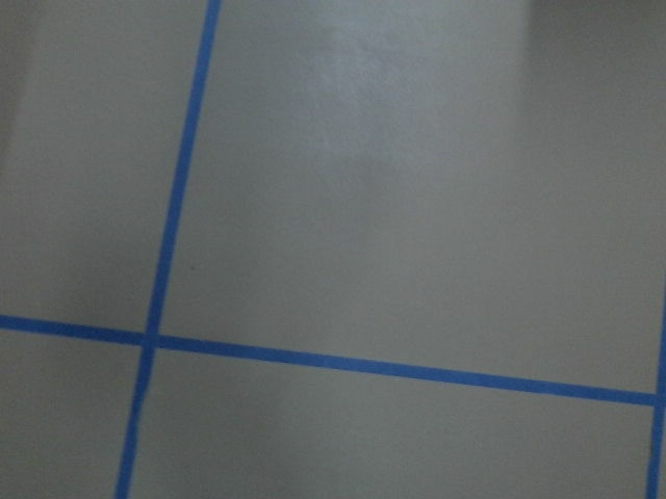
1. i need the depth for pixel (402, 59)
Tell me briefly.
From the viewpoint of this photo, pixel (402, 59) is 38.6 cm away.
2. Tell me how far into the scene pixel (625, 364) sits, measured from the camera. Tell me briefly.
The camera sees pixel (625, 364) at a depth of 38.3 cm.
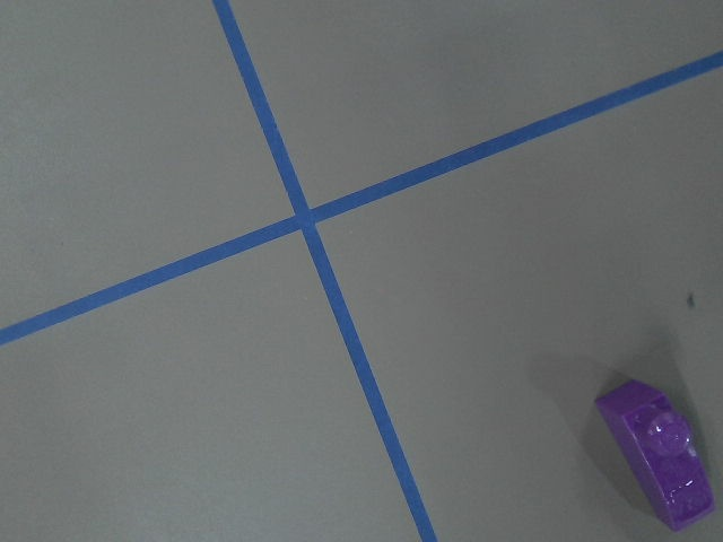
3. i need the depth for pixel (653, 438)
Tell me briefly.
From the viewpoint of this photo, pixel (653, 438) is 30.9 cm away.
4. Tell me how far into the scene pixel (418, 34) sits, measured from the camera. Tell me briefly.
The camera sees pixel (418, 34) at a depth of 35.2 cm.
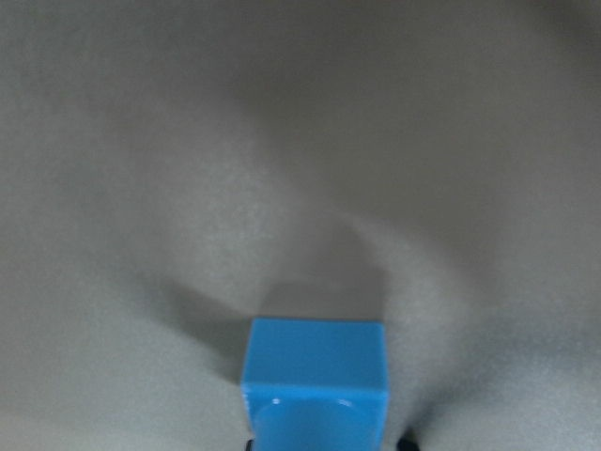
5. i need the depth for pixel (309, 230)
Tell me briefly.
From the viewpoint of this photo, pixel (309, 230) is 9.1 cm away.
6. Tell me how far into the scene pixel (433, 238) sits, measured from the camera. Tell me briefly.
The camera sees pixel (433, 238) at a depth of 9.0 cm.
